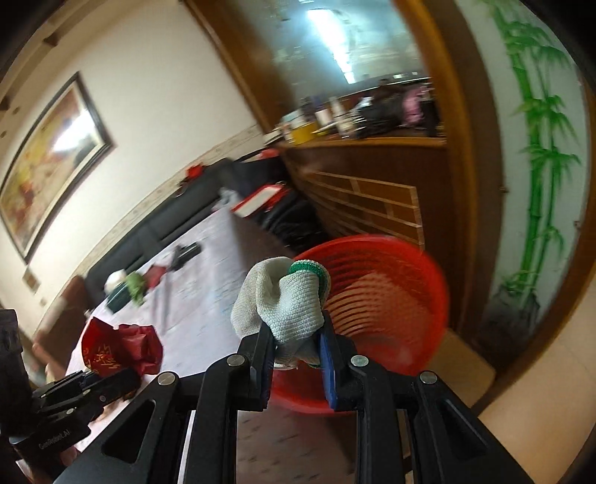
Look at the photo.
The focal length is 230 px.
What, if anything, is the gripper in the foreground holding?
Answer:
The gripper is holding a whitish knitted glove with a green edge.
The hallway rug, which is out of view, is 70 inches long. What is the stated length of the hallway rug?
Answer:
70 inches
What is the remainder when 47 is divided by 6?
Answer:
The remainder when 47 is divided by 6 is 5.
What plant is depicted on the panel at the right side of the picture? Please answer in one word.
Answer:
Bamboo
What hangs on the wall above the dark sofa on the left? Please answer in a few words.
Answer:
A framed picture
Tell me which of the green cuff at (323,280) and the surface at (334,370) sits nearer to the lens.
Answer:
The surface at (334,370) is nearer.
